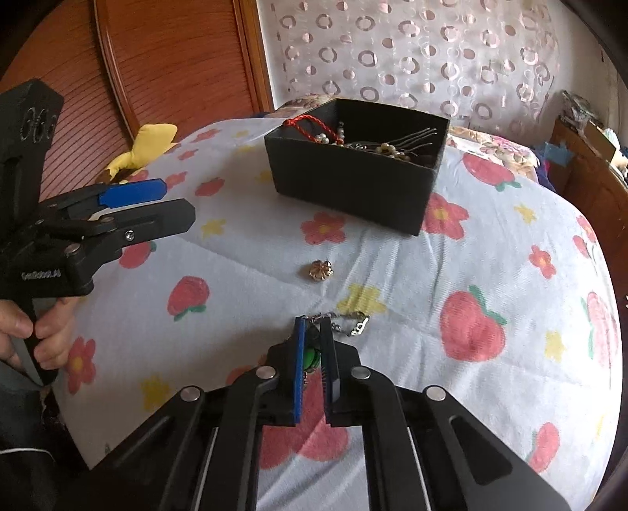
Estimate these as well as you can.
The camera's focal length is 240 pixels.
Operator: distance from camera to the spot at pixel <246, 167>?
Robot: About 254 millimeters.
Operator: quick q: the spot at pixel <226, 165> under 200 millimeters from the cam? Reply YES or NO.
Robot: NO.
Operator: How much distance separates the camera from the spot at pixel <379, 258>?
Robot: That's 156 millimeters.
Operator: For this image, determine the depth of the spot at pixel <227, 186>.
Robot: The camera is 232 millimeters from the spot at pixel <227, 186>.
Operator: What depth would a depth sensor at the camera report for the spot at pixel <246, 234>?
Robot: Approximately 182 millimeters.
Operator: How far into the scene is the spot at pixel <479, 328>, counting from the camera?
Robot: I'd say 116 millimeters.
Operator: Does the spot at pixel <236, 285> lie beyond 110 millimeters of the camera? Reply YES or NO.
Robot: YES.
